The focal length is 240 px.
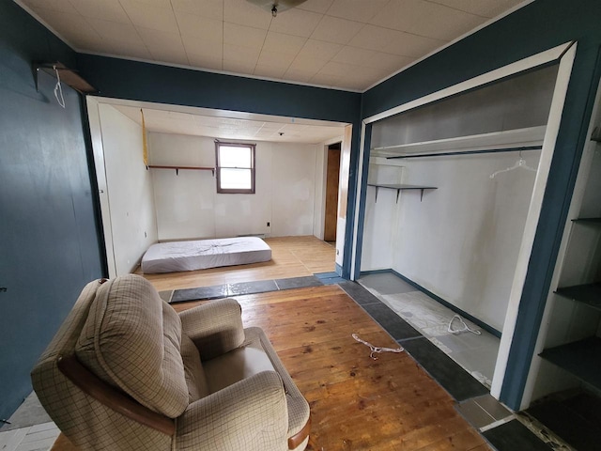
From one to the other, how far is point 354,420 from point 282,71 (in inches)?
117

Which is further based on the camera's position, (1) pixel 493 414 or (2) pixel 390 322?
(2) pixel 390 322

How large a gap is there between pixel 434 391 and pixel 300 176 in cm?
492

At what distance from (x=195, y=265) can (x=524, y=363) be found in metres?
3.73

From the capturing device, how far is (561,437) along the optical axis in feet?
4.46

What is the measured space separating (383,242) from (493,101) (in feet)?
6.92

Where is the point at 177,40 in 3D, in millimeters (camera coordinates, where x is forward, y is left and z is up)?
(1942, 986, 1485)

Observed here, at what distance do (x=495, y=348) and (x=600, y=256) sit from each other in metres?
1.20

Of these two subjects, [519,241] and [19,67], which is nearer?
[19,67]

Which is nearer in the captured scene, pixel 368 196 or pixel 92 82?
pixel 92 82

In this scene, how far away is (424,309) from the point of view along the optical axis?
277cm

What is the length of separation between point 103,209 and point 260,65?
218cm

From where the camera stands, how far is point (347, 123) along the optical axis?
3.07 meters

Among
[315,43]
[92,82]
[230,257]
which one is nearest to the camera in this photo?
[315,43]

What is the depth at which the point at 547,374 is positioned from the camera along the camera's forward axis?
1.49 meters

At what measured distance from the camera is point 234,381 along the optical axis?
4.02ft

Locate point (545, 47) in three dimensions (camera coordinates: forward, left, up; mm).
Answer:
(1323, -1341, 976)

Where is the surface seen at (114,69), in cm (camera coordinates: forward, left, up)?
(227, 176, 146)

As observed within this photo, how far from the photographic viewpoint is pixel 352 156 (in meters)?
3.18

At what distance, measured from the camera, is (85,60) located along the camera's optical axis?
7.25 feet

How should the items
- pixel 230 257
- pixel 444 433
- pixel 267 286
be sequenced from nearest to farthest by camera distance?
pixel 444 433
pixel 267 286
pixel 230 257

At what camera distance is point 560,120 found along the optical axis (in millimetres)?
1233

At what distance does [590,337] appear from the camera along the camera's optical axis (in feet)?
5.03
